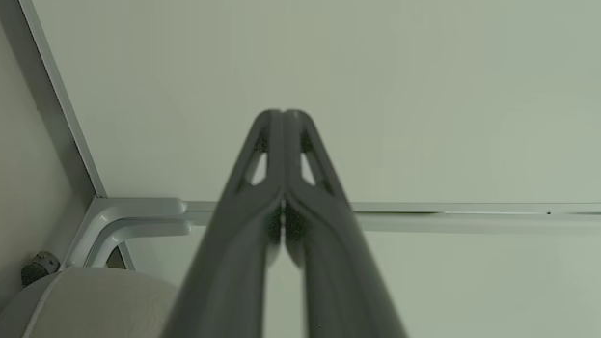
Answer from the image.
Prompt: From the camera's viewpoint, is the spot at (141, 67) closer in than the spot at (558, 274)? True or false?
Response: True.

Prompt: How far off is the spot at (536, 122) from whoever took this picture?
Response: 750 mm.

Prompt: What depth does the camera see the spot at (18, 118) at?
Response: 762 mm.

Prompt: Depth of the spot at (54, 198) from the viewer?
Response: It's roughly 889 mm from the lens.

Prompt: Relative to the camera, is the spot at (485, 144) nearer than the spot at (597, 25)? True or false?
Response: False.

